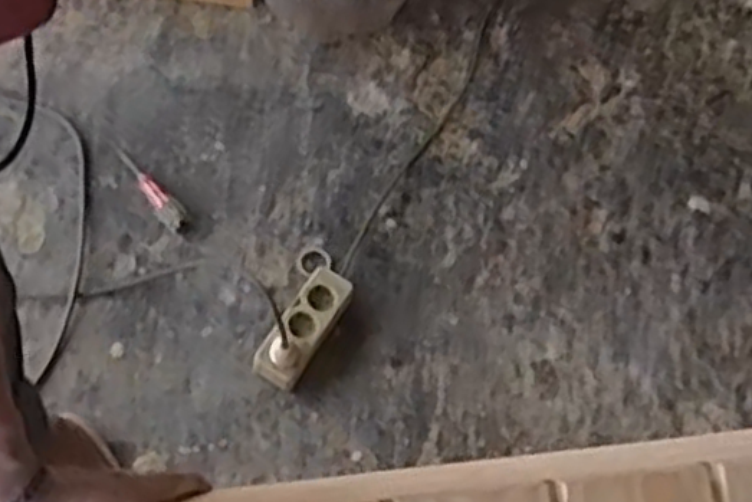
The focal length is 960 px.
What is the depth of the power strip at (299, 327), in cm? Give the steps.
Endpoints: (337, 273), (265, 381)
Actual size: about 16.4 cm
Size in the image = sqrt((337 - 265)^2 + (381 - 273)^2) = 130 px
Distance from the camera = focal length * actual size / size in the image = 960 * 16.4 / 130 = 121.1 cm
